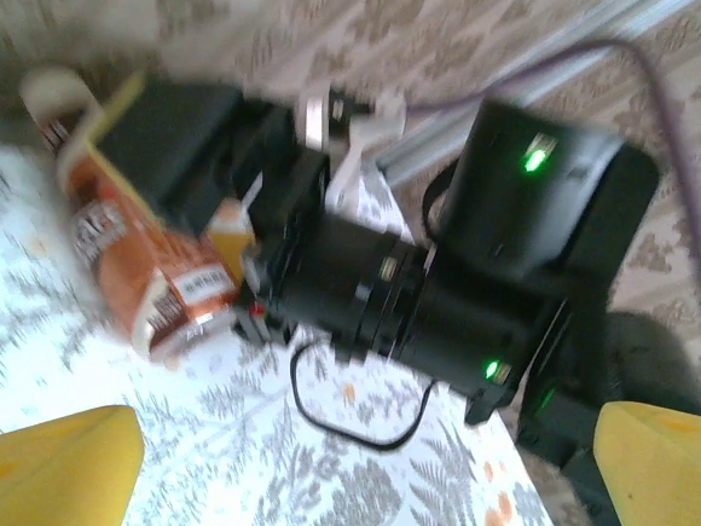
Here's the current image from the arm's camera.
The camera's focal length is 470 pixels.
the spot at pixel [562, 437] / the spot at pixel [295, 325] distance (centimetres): 13.7
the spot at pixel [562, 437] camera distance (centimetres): 17.2
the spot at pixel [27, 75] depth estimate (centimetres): 25.3
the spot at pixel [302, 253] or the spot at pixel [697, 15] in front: spot at pixel [302, 253]
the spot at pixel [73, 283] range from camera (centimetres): 24.1
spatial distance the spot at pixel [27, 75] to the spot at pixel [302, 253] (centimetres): 18.8
